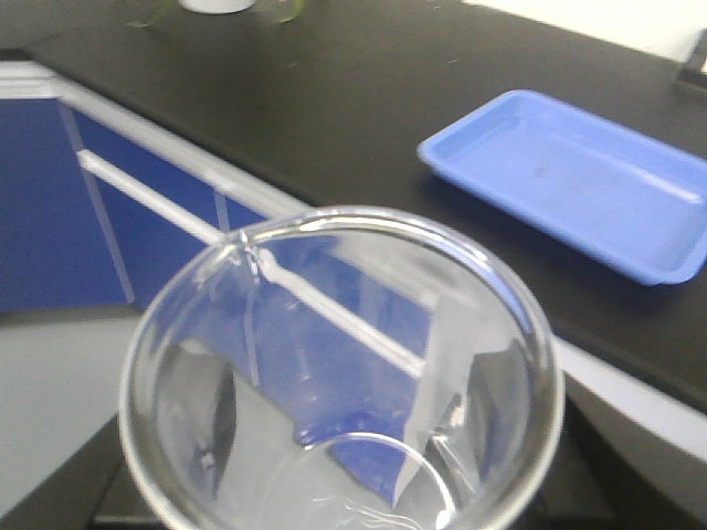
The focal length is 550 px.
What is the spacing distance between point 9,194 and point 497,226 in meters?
0.97

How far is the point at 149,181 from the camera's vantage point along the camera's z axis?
37.02 inches

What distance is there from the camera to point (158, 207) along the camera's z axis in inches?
38.03

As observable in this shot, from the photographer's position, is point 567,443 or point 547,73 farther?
point 547,73

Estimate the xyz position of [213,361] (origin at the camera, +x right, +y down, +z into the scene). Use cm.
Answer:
(-2.9, 2.4, 11.3)

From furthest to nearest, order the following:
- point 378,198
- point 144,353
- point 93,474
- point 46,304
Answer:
point 46,304 > point 378,198 > point 144,353 > point 93,474

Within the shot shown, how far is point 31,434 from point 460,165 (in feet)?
3.59

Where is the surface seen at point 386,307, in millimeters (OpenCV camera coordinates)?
(7, 14, 129)

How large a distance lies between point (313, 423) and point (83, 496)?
0.06 metres

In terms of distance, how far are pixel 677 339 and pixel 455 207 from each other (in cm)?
26.3

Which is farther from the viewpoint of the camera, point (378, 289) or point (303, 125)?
point (303, 125)

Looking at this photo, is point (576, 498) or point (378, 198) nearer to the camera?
point (576, 498)

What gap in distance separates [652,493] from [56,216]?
1263 millimetres

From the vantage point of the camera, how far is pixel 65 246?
1208mm

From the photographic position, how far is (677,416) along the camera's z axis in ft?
1.62

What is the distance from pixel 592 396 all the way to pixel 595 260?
1.760 feet

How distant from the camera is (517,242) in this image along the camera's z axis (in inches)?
24.01

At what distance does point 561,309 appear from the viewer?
0.54m

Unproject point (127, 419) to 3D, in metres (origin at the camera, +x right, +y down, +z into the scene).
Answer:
(-0.036, 0.028, 0.088)

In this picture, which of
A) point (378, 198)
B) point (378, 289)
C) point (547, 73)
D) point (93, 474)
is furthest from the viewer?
point (547, 73)

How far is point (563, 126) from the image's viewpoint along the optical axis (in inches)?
30.51

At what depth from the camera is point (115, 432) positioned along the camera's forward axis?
0.293 feet

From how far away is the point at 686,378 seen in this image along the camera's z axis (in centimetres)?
48.7
